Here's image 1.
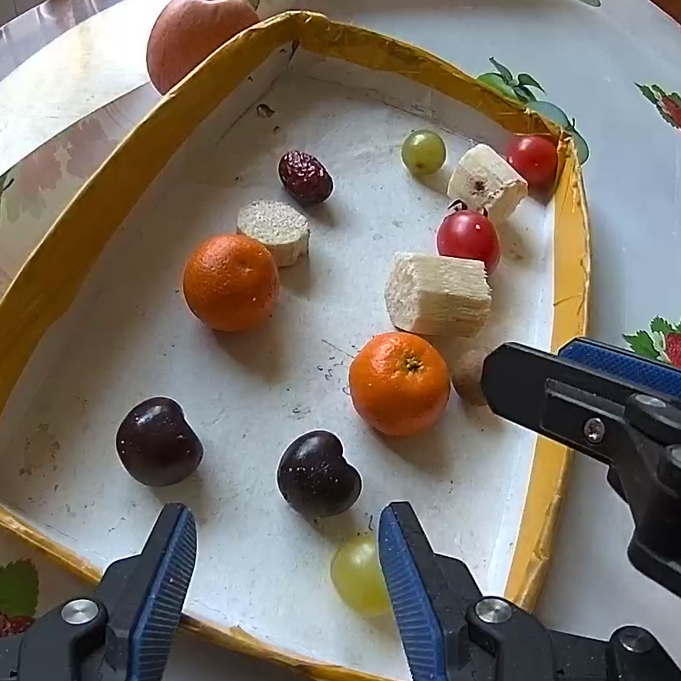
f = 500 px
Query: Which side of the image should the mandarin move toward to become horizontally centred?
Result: Right.
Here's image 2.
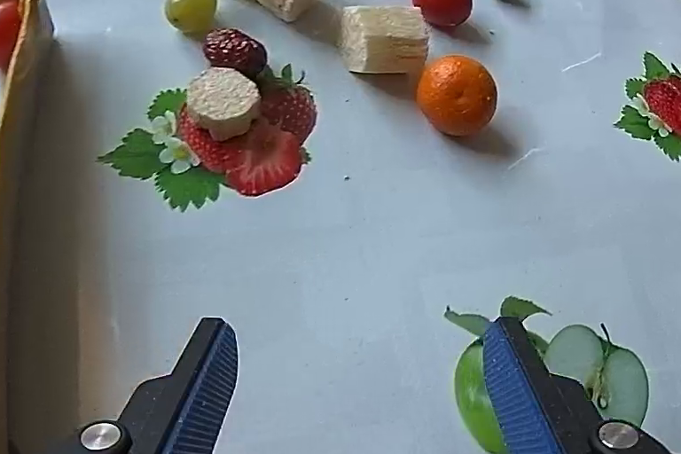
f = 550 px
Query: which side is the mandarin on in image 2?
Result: Right.
